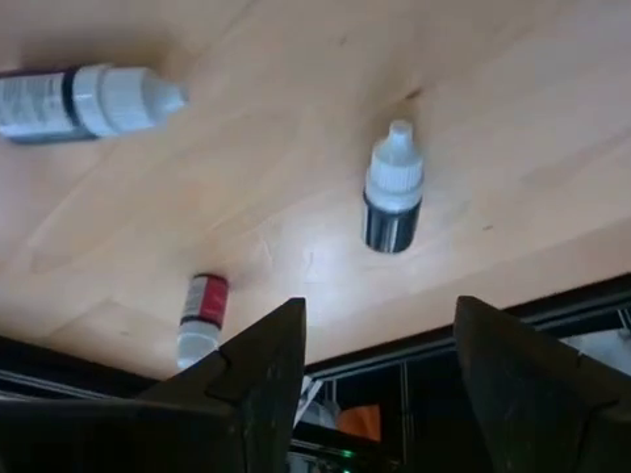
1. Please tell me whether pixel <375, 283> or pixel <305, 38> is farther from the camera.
Pixel <375, 283>.
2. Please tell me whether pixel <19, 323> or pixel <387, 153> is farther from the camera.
Pixel <19, 323>.
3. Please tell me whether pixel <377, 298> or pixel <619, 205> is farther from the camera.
Pixel <377, 298>.
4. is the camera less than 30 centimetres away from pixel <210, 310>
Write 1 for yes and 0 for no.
1
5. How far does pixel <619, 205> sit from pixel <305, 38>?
roughly 12.1 centimetres
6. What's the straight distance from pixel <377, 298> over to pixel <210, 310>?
8.0 centimetres or so.
